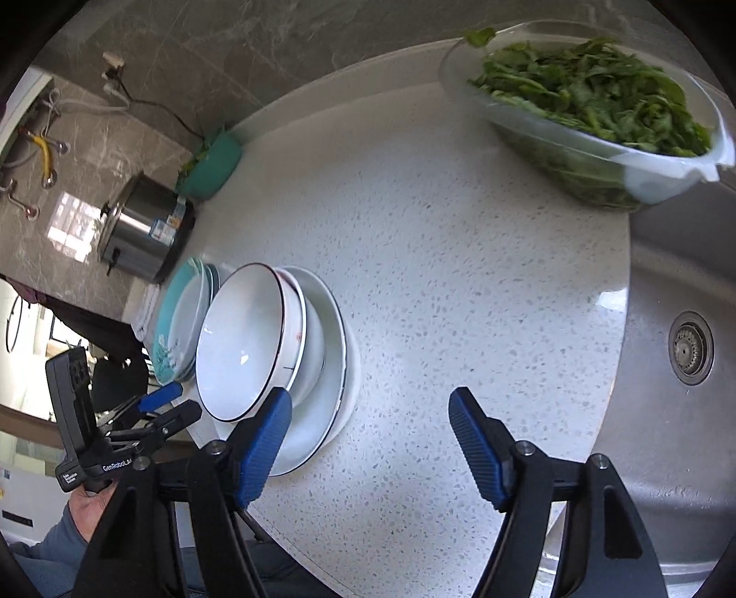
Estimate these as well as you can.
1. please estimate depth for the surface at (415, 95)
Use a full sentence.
The z-distance from the camera to the surface at (415, 95) is 27.9 cm.
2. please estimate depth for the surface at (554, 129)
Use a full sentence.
The z-distance from the camera to the surface at (554, 129) is 9.3 cm.
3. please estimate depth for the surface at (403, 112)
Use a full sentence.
The z-distance from the camera to the surface at (403, 112) is 27.8 cm.
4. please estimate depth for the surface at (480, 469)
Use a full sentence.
The z-distance from the camera to the surface at (480, 469) is 7.5 cm.
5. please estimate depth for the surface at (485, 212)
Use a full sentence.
The z-distance from the camera to the surface at (485, 212) is 19.1 cm.
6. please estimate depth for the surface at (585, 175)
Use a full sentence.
The z-distance from the camera to the surface at (585, 175) is 11.1 cm.
